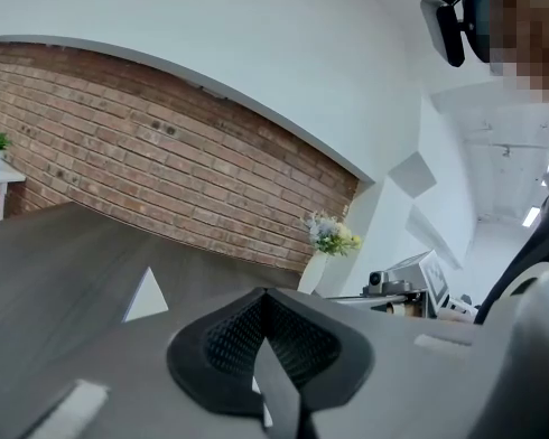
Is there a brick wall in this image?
yep
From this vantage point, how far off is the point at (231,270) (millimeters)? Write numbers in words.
six hundred sixty-five millimetres
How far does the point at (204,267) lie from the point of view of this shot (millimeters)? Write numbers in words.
five hundred ninety-three millimetres
